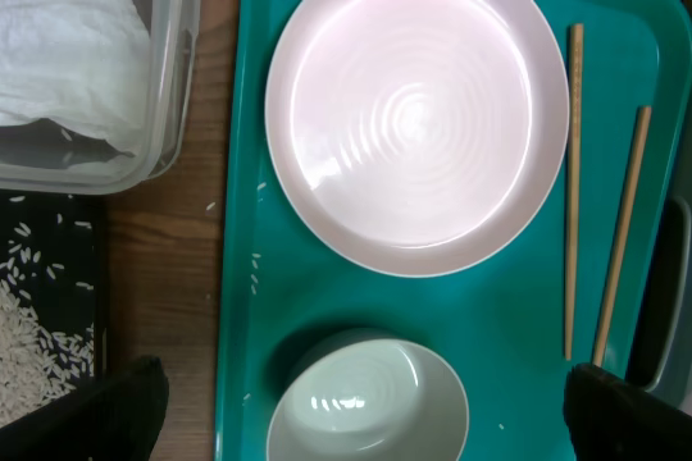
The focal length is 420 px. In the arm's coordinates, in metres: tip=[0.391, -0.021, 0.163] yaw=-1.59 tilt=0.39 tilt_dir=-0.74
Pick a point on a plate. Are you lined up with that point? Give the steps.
Plate: at (415, 109)
Where the gripper would land: (295, 242)
Error right in the image ≈ 0.074 m
Error up in the image ≈ 0.081 m
Image right, in the arm's axes = (cos(yaw), sin(yaw)) = (cos(-1.59), sin(-1.59)) = (-0.019, -1.000)
Image up, in the arm's axes = (-sin(yaw), cos(yaw)) = (1.000, -0.019)
Move = error right · image right + error up · image up = 0.074 · (-0.019, -1.000) + 0.081 · (1.000, -0.019) = (0.080, -0.076) m
Goal = tip + move = (0.391, -0.021) + (0.080, -0.076) = (0.471, -0.097) m
Distance to move = √(0.080² + (-0.076)²) = 0.110 m
Lined up (within 0.02 m)? 0.110 ≥ 0.02, so no
